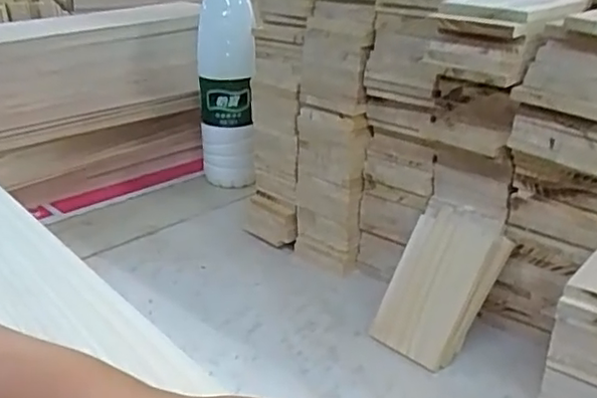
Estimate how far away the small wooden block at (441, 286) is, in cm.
56.6
